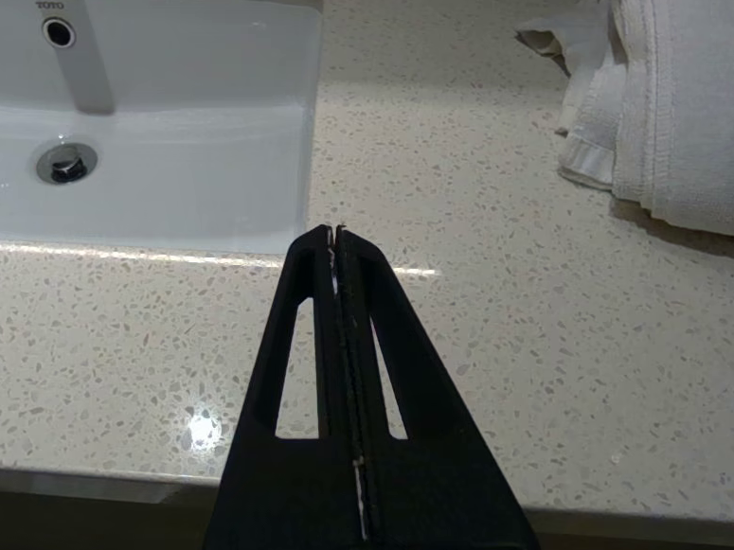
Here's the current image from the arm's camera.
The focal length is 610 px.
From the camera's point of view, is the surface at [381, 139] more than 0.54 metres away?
No.

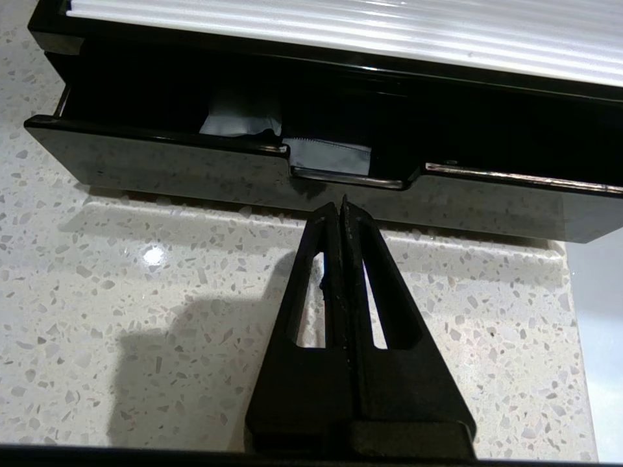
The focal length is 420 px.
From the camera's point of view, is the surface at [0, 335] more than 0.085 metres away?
Yes.

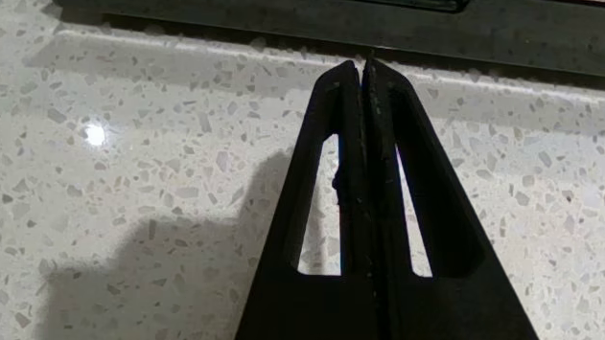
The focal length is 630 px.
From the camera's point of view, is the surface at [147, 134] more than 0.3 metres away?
No.

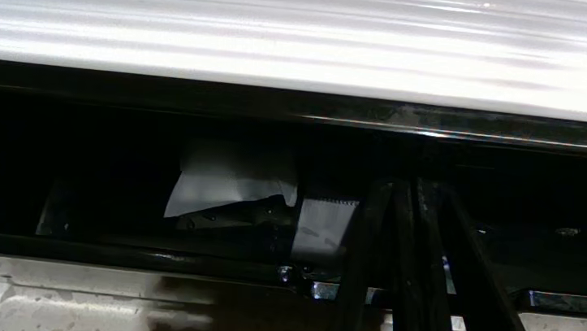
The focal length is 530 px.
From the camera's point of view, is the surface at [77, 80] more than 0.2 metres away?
No.

